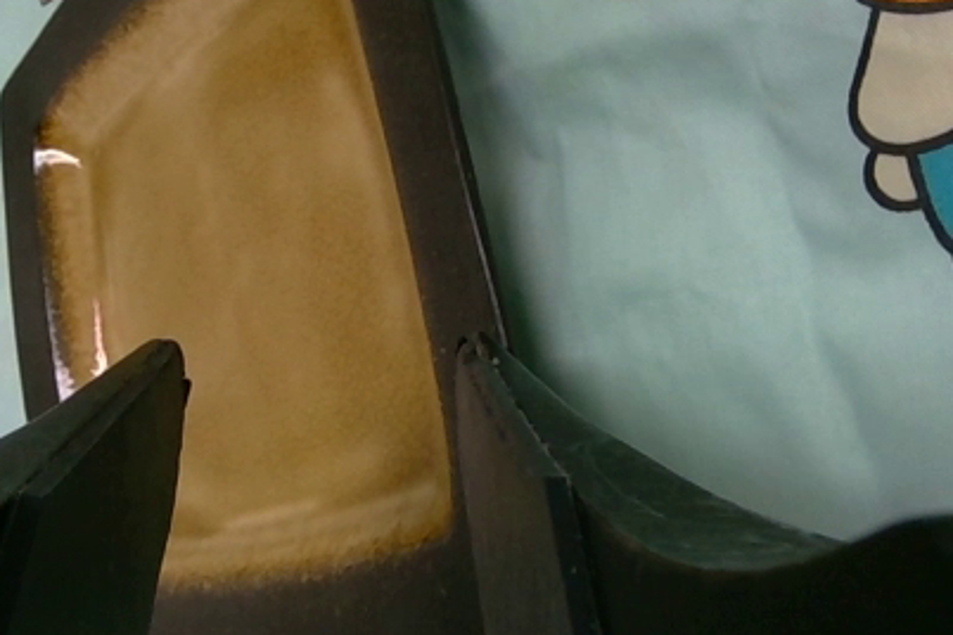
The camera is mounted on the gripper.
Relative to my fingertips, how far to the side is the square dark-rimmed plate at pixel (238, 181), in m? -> Estimate: 0.024 meters to the left.
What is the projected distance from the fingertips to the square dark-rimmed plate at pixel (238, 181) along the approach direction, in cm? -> Roughly 8.8 centimeters.
